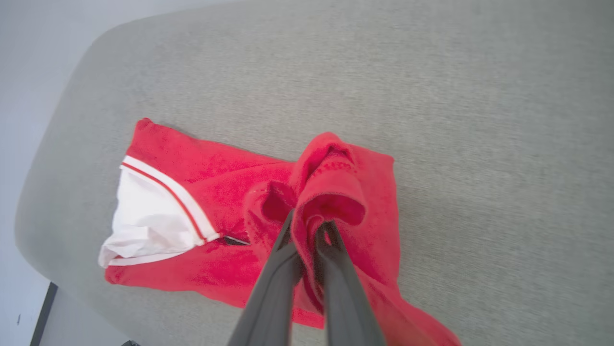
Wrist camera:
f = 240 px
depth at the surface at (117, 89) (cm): 38
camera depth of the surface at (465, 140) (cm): 20
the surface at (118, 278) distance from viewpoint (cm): 26
